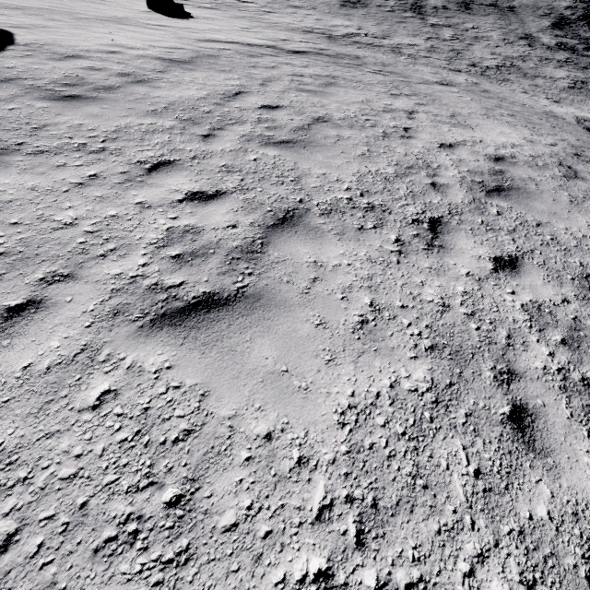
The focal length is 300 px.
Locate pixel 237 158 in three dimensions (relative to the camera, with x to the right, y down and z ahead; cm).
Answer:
(-94, -224, 482)

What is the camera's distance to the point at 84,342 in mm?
2262

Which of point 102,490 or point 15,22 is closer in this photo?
point 102,490

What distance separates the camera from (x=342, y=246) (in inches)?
142

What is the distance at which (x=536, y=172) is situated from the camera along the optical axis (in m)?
6.43

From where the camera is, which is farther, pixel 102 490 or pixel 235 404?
pixel 235 404

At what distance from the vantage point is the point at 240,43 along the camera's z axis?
40.8ft

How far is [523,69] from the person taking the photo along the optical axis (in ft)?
75.5

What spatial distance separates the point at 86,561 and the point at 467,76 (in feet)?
84.2

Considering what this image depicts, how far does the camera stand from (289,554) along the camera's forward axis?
1.60m

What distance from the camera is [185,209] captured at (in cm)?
365

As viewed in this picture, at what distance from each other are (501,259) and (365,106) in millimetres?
6412

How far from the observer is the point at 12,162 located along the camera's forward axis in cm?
387

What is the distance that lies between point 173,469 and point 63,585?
2.05 feet

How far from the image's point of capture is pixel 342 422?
84.2 inches

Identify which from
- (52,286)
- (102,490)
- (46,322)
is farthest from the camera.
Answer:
(52,286)

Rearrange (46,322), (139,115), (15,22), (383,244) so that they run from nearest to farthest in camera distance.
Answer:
(46,322) → (383,244) → (139,115) → (15,22)

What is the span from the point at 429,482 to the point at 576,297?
3.34 metres

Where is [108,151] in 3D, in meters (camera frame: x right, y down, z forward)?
(-2.79, -2.14, 4.41)

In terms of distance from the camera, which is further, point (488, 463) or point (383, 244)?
point (383, 244)

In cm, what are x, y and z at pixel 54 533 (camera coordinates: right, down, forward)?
(-124, 123, 152)

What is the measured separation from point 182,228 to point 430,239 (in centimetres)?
323

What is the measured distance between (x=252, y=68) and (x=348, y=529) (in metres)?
11.5
